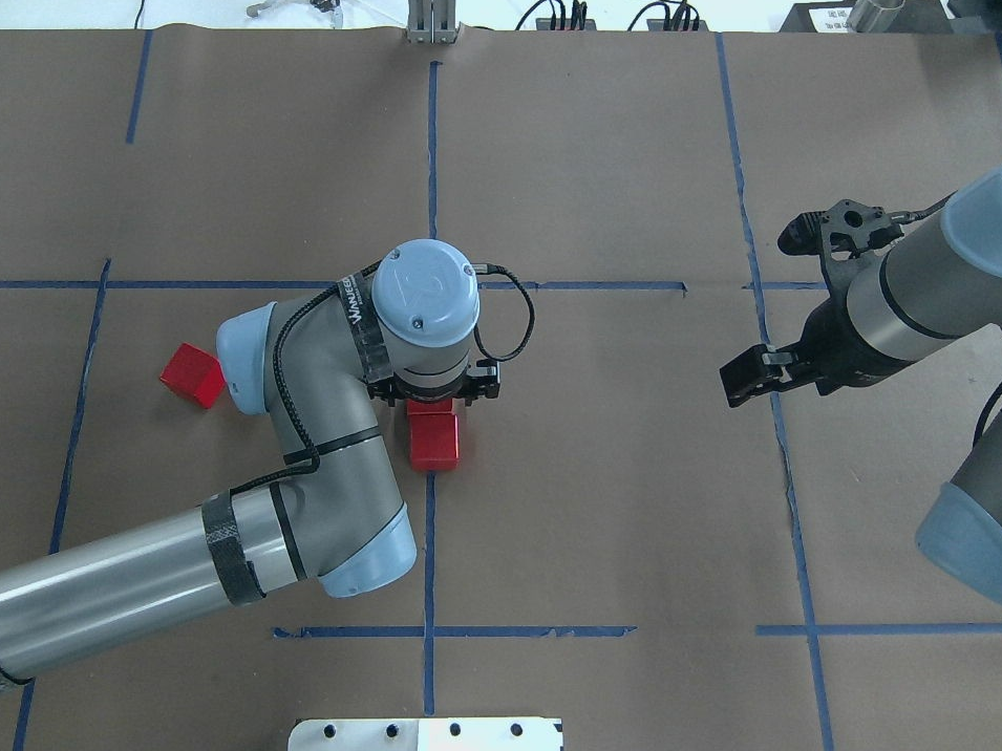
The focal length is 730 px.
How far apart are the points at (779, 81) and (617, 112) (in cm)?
23.8
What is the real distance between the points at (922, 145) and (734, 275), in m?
0.343
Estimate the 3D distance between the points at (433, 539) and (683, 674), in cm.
28.7
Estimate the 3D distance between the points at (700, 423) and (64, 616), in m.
0.656
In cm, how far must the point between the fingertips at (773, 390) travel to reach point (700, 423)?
15.0
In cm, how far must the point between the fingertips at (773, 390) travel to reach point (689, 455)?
15.4
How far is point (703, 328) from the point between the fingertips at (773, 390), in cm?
20.0
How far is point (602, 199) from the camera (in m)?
0.941
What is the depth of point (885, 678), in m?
0.744
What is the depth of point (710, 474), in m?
0.819
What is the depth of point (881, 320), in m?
0.499
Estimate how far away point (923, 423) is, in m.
0.840
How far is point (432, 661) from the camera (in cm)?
74.7
